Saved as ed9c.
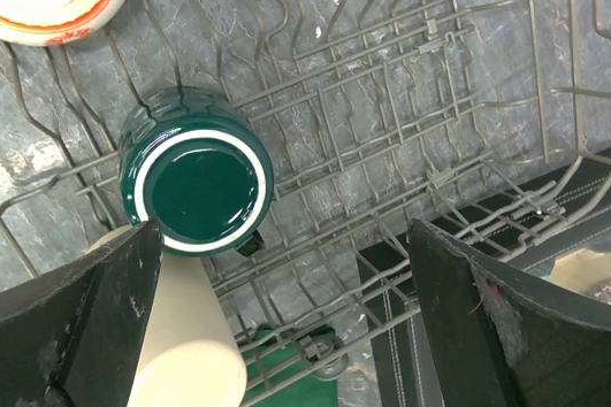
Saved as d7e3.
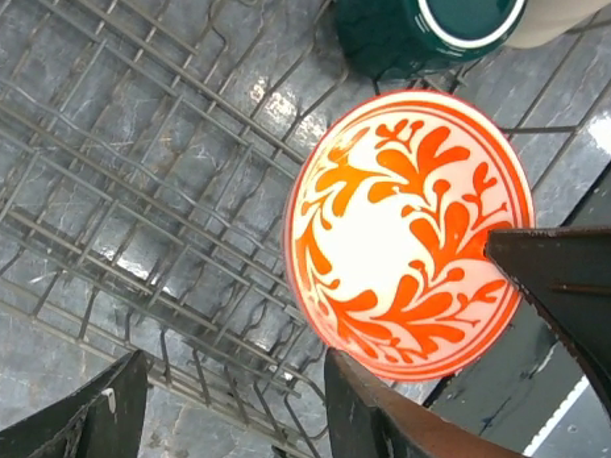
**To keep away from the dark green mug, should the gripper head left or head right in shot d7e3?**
left

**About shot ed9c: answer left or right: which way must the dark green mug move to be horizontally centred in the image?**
right

